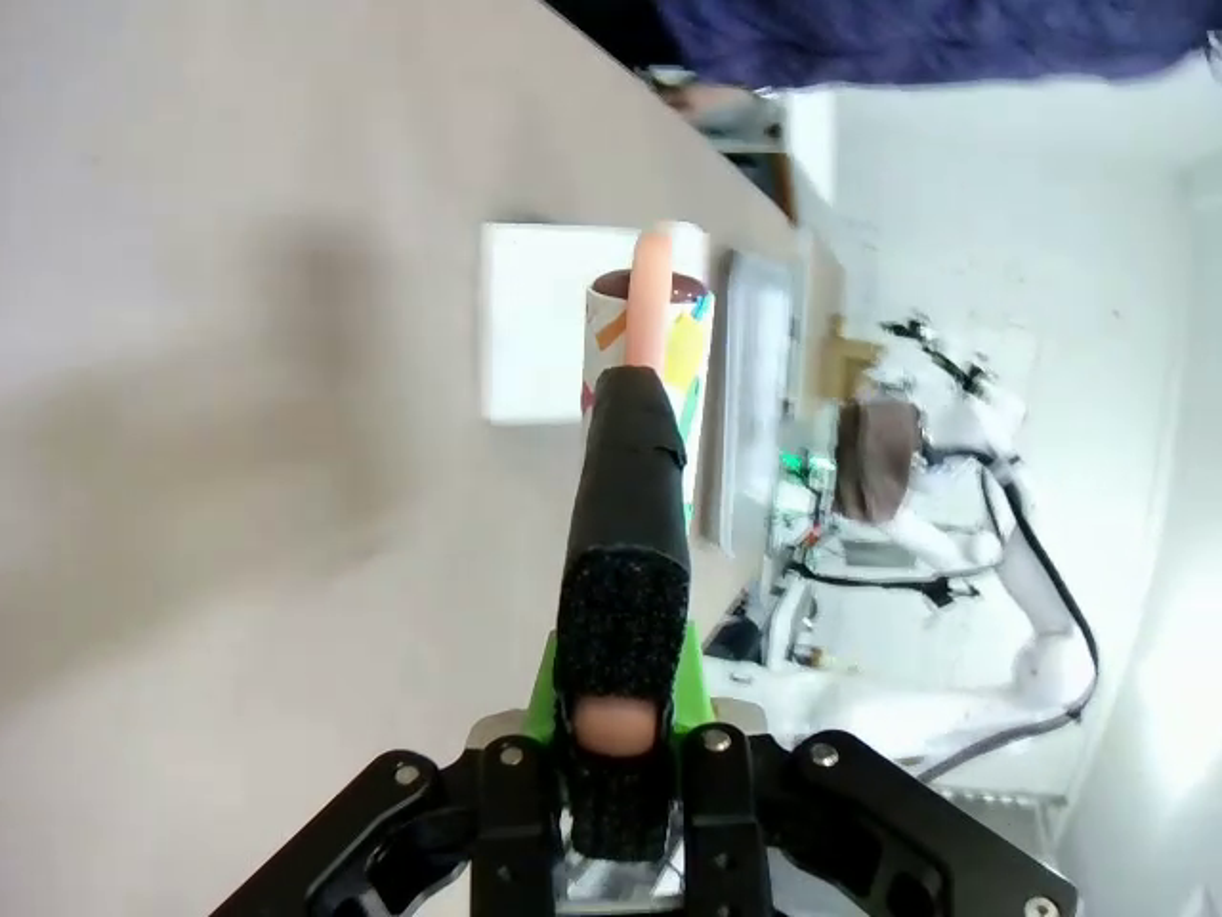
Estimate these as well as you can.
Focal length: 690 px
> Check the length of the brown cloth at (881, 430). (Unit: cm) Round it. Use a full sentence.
In the real world, the longest dimension of the brown cloth at (881, 430) is about 14 cm.
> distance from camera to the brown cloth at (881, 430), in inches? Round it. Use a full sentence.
The distance between the lens and the brown cloth at (881, 430) is 30 in.
